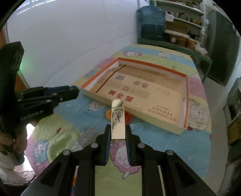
Depth to the gold lipstick case at [118, 118], please.
120 mm
Is it the case that the spot at pixel [77, 124] is closer to the camera than the spot at pixel [101, 176]?
No
Quick one: depth of the spot at pixel [115, 171]?
143 mm
If I'm looking through this camera, how far away is the spot at pixel [95, 50]?
387 mm
The spot at pixel [127, 119]: more than 100 mm from the lens or not?
Yes
How far from the camera would you say the spot at pixel [138, 107] is?
234 mm
